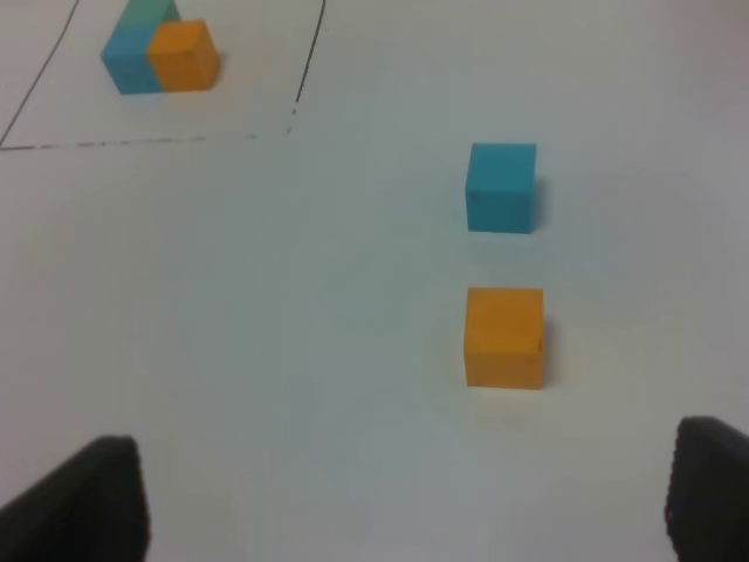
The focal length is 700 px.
The left-right offset of the sky-blue block near (500,186) with respect to the end effector is 71 millimeters right.
Looking down the gripper's axis, the fingertips are behind the orange block near (503,345) by 213 millimeters.
The lateral move that lines the hand up with the orange block near (503,345) is 62 millimeters right.
The axial distance from the jaws to the sky-blue block near (500,186) is 301 millimeters.
